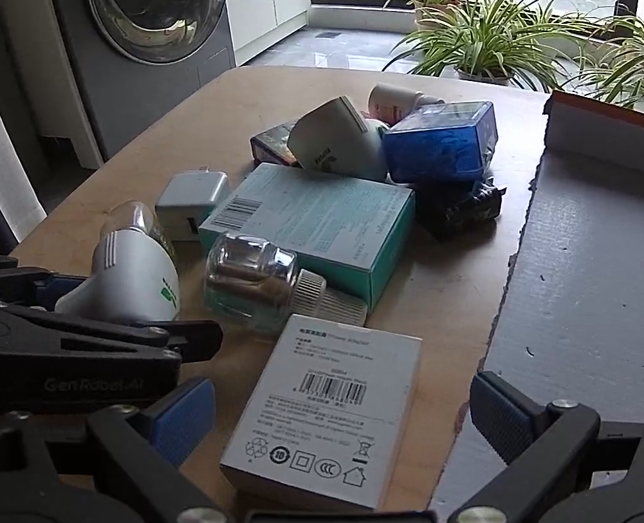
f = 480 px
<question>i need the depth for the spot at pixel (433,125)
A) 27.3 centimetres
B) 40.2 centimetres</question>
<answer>A</answer>
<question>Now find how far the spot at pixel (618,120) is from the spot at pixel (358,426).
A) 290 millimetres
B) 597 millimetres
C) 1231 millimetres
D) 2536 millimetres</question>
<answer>A</answer>
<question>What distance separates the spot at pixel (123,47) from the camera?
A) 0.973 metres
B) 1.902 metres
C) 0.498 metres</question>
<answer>A</answer>
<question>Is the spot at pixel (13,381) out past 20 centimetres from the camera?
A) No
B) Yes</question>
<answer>A</answer>
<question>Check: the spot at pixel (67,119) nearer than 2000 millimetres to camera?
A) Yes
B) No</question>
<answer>A</answer>
